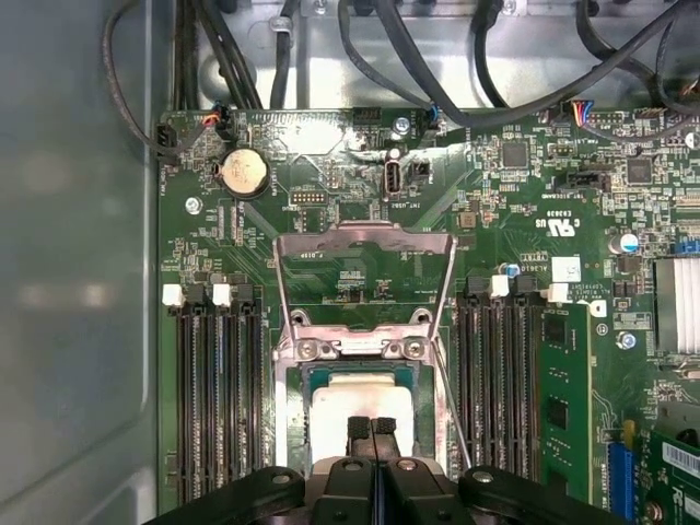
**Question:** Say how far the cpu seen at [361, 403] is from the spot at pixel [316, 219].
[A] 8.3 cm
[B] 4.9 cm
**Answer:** [A]

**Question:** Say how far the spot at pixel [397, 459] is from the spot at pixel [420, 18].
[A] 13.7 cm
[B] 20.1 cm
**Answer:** [B]

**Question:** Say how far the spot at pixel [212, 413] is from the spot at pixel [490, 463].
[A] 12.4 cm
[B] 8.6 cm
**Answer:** [A]

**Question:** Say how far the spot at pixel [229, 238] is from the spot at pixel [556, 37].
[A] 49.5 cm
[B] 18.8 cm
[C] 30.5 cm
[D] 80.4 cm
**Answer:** [B]

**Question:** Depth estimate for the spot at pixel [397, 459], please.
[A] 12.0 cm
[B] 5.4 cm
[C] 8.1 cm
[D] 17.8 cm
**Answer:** [A]

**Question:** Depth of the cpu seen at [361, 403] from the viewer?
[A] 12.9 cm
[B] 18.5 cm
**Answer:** [B]

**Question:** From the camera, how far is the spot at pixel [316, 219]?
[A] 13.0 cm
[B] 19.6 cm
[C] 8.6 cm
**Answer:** [B]

